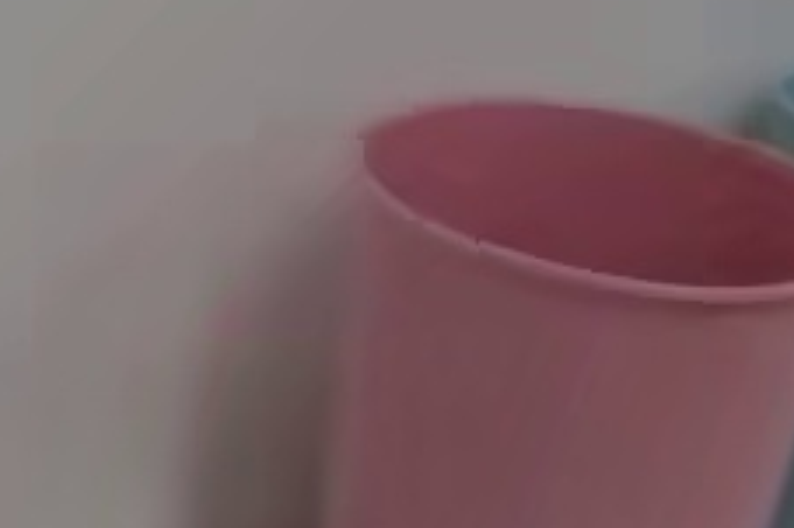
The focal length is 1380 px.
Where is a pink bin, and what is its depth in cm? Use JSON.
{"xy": [564, 487], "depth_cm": 40.3}
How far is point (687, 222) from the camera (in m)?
0.51
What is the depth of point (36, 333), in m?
0.49
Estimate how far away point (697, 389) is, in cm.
38.8
